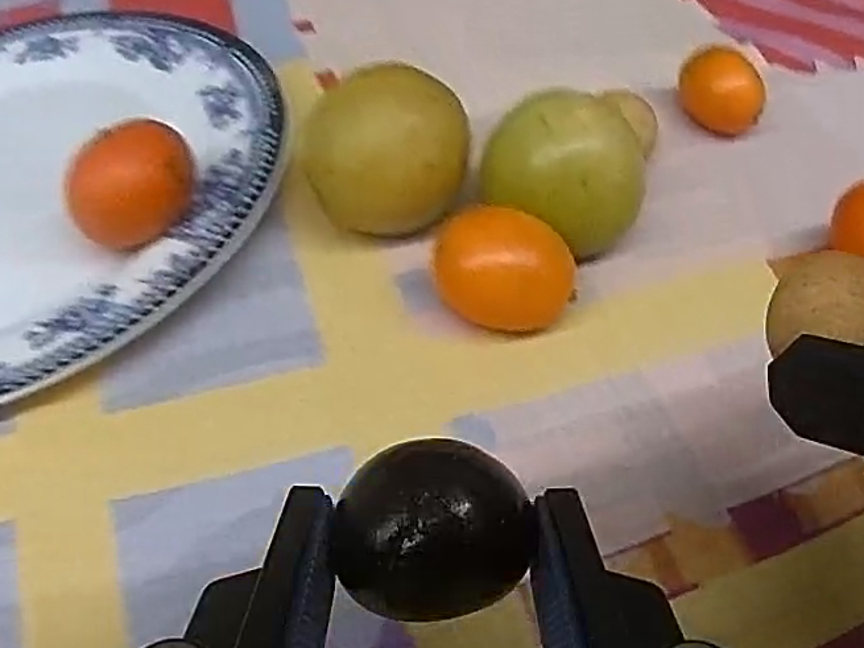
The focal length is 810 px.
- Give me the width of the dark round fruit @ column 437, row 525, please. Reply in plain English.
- Around 3.0 cm across.
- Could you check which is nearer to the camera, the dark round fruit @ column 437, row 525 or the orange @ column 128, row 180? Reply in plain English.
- The closer one is the dark round fruit.
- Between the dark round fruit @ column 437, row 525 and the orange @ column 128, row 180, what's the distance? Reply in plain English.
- Around 15.1 cm, point to point.
